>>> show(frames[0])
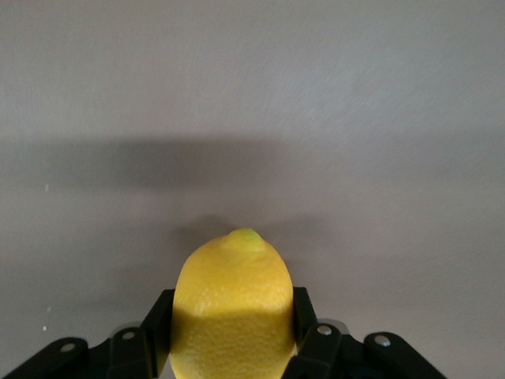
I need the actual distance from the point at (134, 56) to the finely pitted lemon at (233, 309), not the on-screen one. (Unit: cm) 14.5
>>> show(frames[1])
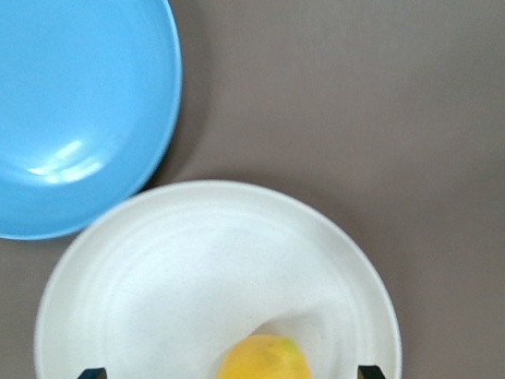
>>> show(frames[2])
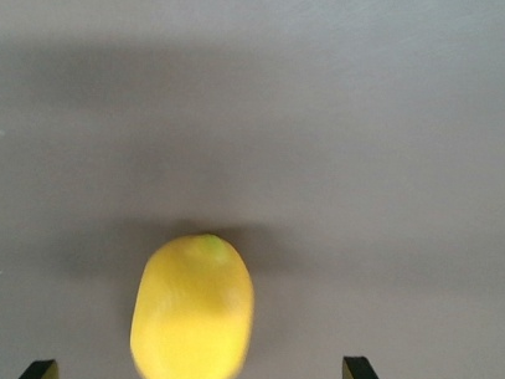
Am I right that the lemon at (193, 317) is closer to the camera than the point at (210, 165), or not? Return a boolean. True
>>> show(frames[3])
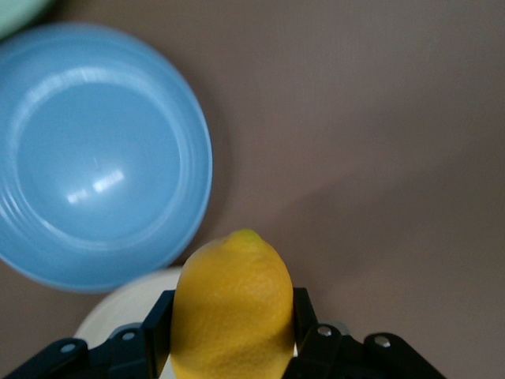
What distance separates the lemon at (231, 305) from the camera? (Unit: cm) 11.9
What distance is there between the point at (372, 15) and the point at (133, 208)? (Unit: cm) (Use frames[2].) 16.0
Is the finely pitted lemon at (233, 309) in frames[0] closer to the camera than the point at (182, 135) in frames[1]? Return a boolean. True
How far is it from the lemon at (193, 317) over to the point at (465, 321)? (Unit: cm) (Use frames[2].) 16.9
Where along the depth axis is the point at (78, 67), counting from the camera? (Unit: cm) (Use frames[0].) 17.3
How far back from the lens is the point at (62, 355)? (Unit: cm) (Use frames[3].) 9.9
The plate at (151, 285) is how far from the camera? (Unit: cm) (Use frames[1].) 25.2
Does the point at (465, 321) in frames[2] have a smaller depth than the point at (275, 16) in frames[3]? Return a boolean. False
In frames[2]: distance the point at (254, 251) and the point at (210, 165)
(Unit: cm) 5.6
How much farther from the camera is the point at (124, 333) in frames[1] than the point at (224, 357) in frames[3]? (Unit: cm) 14.0
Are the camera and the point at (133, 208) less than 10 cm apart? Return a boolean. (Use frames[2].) False
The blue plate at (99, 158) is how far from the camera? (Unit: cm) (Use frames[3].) 24.2
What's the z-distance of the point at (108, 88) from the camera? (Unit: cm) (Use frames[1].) 25.4
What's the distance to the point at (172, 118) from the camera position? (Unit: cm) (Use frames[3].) 23.8
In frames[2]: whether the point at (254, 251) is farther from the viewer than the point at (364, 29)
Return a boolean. True
